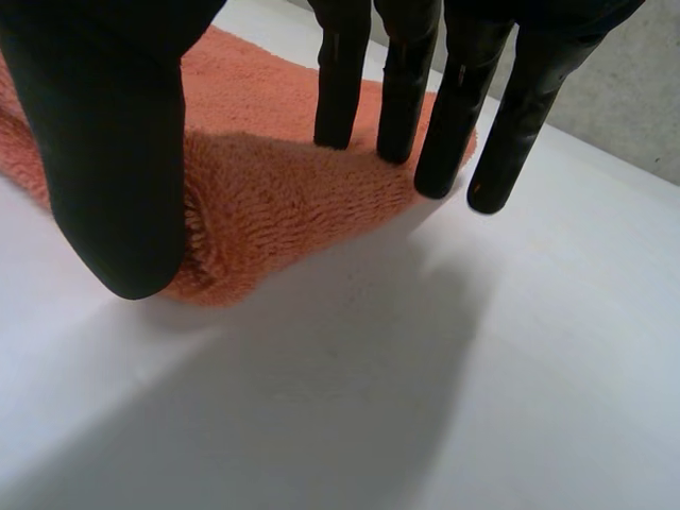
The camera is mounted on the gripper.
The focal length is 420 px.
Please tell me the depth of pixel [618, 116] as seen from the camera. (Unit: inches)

It's roughly 22 inches from the lens.

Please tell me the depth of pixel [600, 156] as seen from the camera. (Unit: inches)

It's roughly 21 inches from the lens.

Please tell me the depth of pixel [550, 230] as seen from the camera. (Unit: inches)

It's roughly 10 inches from the lens.

